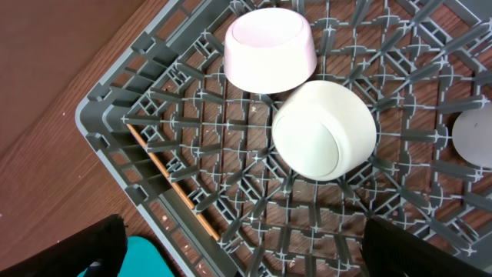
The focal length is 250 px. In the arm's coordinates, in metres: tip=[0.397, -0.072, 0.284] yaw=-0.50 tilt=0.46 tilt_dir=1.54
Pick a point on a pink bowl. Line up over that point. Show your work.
Pink bowl: at (270, 54)
Spot straight below the gripper: (282, 162)
Gap right in the image ~ -0.010 m
Gap up in the image ~ 0.119 m
Image right, in the arm's axes = (cos(yaw), sin(yaw)) = (cos(-0.50), sin(-0.50)) = (0.878, -0.479)
Image up, in the arm's axes = (-sin(yaw), cos(yaw)) = (0.479, 0.878)
Move = gap right * image right + gap up * image up = -0.010 * (0.878, -0.479) + 0.119 * (0.479, 0.878) = (0.048, 0.109) m
Target = tip + move = (0.397, -0.072) + (0.048, 0.109) = (0.445, 0.037) m
Length of the move = sqrt(0.048**2 + 0.109**2) = 0.119 m
Lined up to begin with (within 0.02 m)? 0.119 >= 0.02, so no
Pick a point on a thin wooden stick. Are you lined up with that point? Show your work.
Thin wooden stick: at (204, 222)
Spot straight below the gripper: (282, 162)
Gap right in the image ~ -0.124 m
Gap up in the image ~ -0.104 m
Image right, in the arm's axes = (cos(yaw), sin(yaw)) = (cos(-0.50), sin(-0.50)) = (0.878, -0.479)
Image up, in the arm's axes = (-sin(yaw), cos(yaw)) = (0.479, 0.878)
Move = gap right * image right + gap up * image up = -0.124 * (0.878, -0.479) + (-0.104) * (0.479, 0.878) = (-0.159, -0.032) m
Target = tip + move = (0.397, -0.072) + (-0.159, -0.032) = (0.238, -0.104) m
Length of the move = sqrt((-0.159)**2 + (-0.032)**2) = 0.162 m
Lined up (within 0.02 m)? 0.162 >= 0.02, so no
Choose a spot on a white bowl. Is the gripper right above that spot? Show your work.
White bowl: at (324, 126)
Spot straight below the gripper: (282, 162)
Gap right in the image ~ 0.043 m
Gap up in the image ~ 0.042 m
Image right, in the arm's axes = (cos(yaw), sin(yaw)) = (cos(-0.50), sin(-0.50)) = (0.878, -0.479)
Image up, in the arm's axes = (-sin(yaw), cos(yaw)) = (0.479, 0.878)
Move = gap right * image right + gap up * image up = 0.043 * (0.878, -0.479) + 0.042 * (0.479, 0.878) = (0.058, 0.016) m
Target = tip + move = (0.397, -0.072) + (0.058, 0.016) = (0.455, -0.056) m
Length of the move = sqrt(0.058**2 + 0.016**2) = 0.060 m
Lined up (within 0.02 m)? 0.060 >= 0.02, so no
